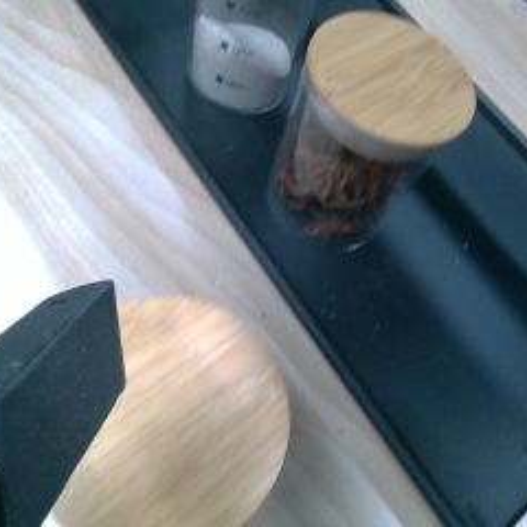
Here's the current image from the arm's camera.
The bamboo-lidded jar at 383,108 sits one hundred seventy millimetres from the camera.
The width of the bamboo-lidded jar at 383,108 is sixty millimetres.
Based on the photo, the length of the bamboo-lidded jar at 383,108 is estimated at ninety-eight millimetres.
